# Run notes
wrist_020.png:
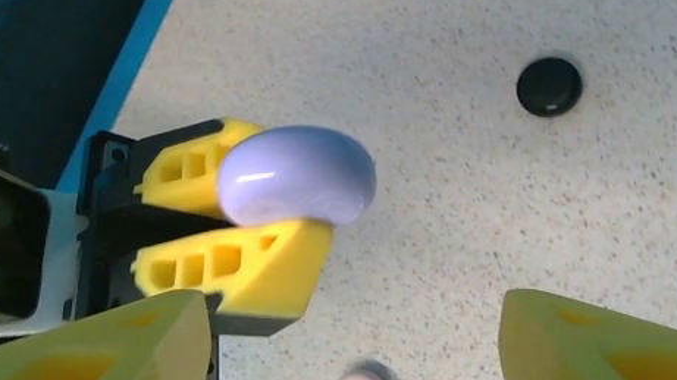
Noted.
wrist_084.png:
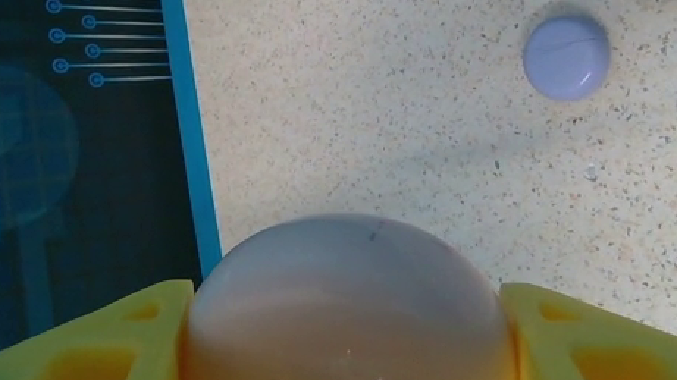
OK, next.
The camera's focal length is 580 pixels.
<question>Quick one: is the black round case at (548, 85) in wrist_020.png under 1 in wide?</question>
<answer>Nope.</answer>
